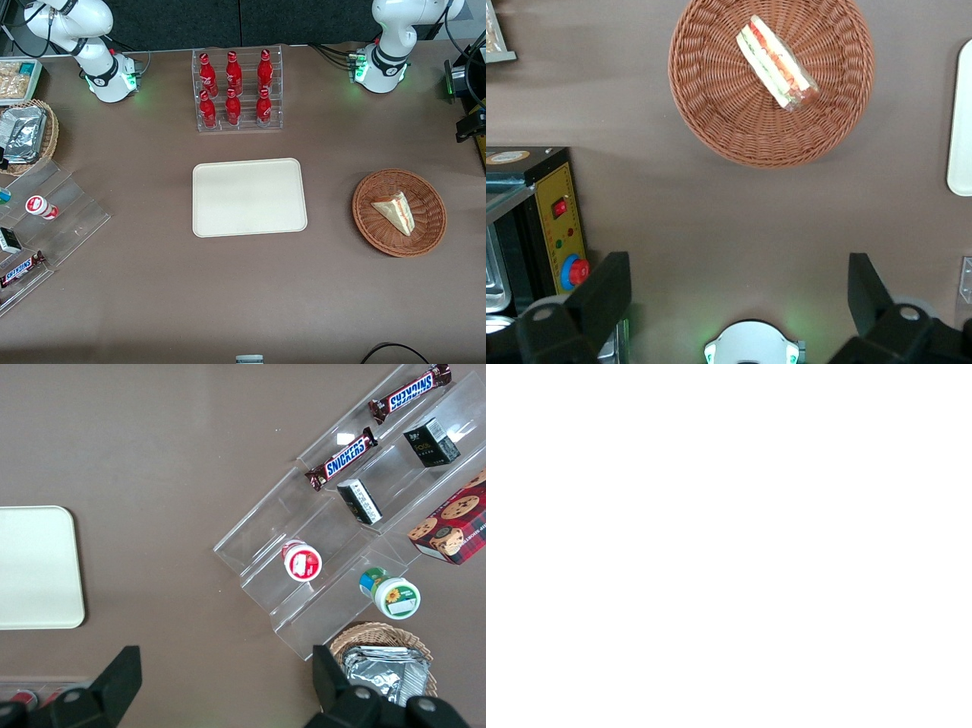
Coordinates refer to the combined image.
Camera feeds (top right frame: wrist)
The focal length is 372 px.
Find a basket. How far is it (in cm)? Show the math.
Pixel: (711, 110)
Endpoints: (668, 64), (873, 64)
Size in pixels = 873 - 668 = 205 px
True size ≈ 29.0 cm
Depth = focal length * true size / size in pixels = 372 * 29.0 / 205 = 52.6 cm
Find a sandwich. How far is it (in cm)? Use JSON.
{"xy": [777, 64], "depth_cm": 47.2}
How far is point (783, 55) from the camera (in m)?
0.47
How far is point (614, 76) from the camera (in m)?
0.59
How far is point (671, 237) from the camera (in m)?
0.67
